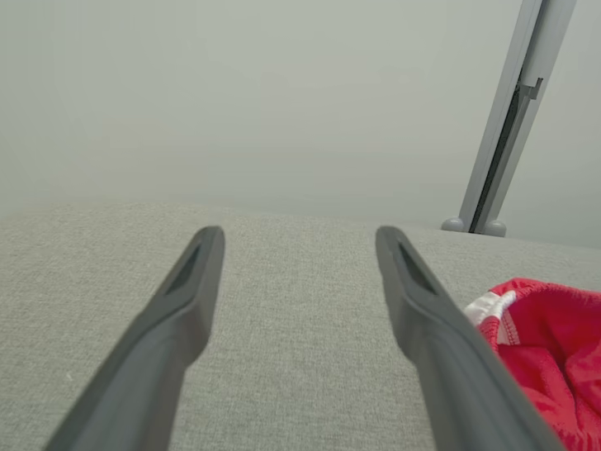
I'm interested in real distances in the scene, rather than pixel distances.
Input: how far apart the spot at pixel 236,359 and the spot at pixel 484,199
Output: Best guess: 65.6 cm.
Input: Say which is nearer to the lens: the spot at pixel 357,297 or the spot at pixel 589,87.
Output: The nearer one is the spot at pixel 357,297.
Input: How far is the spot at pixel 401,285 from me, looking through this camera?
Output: That's 8.2 cm.
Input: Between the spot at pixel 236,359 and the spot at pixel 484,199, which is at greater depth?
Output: I think the spot at pixel 484,199.
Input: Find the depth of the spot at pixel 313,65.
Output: About 64.2 cm.
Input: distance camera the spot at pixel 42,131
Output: Around 73.1 cm.
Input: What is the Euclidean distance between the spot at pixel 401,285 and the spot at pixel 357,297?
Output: Straight line: 23.8 cm.
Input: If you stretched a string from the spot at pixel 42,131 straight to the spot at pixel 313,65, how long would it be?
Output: Best guess: 50.6 cm.
